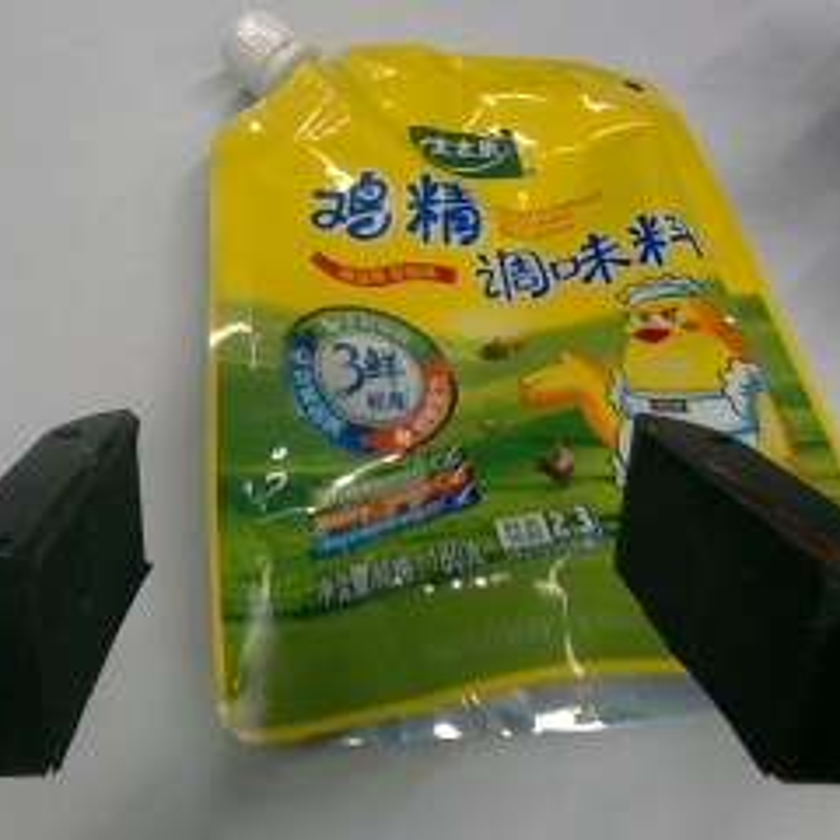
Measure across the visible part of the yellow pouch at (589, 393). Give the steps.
Real size ≈ 14.3 cm
Edge pixels: (211, 393), (810, 393)
Size in the image = 810 - 211 = 599 px
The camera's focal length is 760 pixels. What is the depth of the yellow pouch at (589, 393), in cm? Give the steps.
Distance from the camera = focal length * real size / size in the image = 760 * 14.3 / 599 = 18.1 cm
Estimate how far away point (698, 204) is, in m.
0.213
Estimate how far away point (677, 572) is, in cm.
8.9
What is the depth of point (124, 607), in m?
0.095
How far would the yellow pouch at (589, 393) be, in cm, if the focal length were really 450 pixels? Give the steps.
Distance from the camera = focal length * real size / size in the image = 450 * 14.3 / 599 = 10.7 cm
